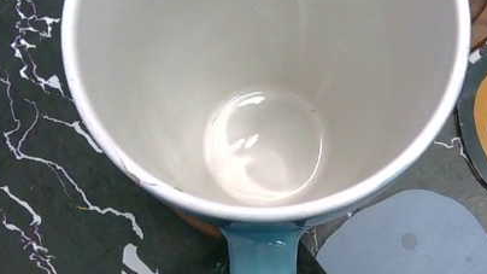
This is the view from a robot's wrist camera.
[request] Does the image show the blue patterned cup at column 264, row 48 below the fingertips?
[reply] No.
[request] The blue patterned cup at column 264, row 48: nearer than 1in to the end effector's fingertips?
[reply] No.
